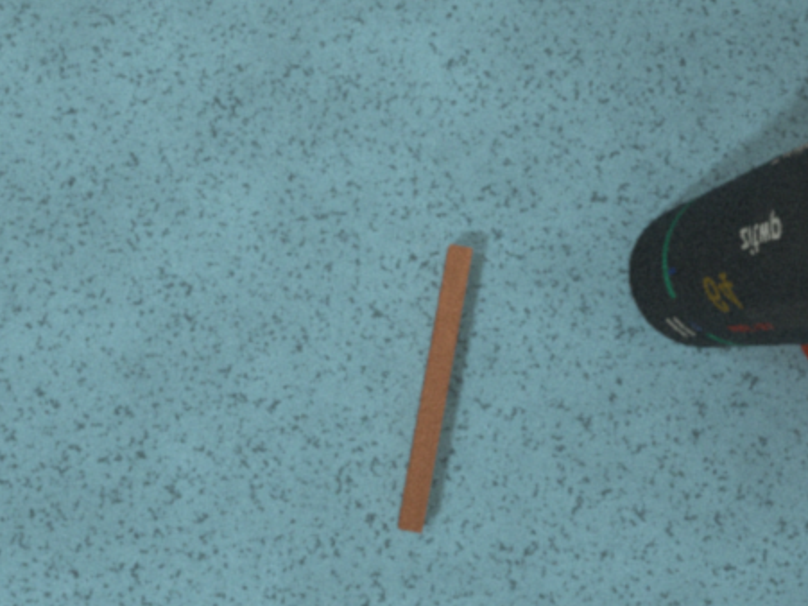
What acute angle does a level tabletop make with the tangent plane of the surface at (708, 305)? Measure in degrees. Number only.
90
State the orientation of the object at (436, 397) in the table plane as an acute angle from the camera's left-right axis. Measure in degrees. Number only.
79
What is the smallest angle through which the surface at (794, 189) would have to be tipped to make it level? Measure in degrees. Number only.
90
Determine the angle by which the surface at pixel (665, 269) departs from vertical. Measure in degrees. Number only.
0
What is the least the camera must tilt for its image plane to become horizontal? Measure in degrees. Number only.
5
